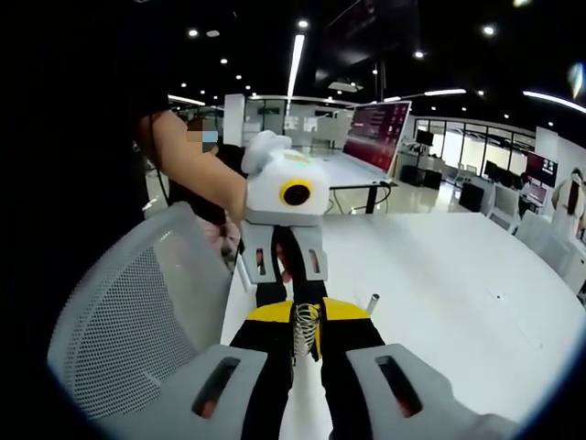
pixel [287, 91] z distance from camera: 198 inches
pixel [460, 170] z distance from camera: 153 inches
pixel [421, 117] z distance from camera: 189 inches
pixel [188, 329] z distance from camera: 8 inches
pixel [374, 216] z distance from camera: 26 inches
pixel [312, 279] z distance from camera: 6 inches
